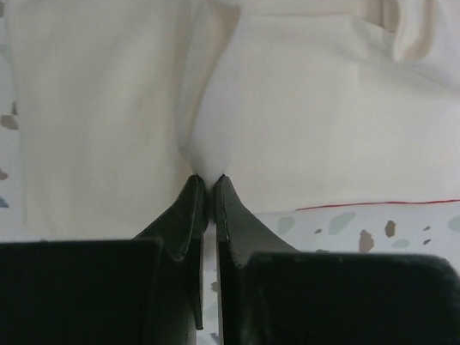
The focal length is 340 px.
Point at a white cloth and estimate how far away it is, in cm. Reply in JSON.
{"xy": [163, 45], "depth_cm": 18.6}
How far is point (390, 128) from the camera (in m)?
0.222
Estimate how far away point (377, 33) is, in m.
0.200
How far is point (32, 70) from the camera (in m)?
0.182
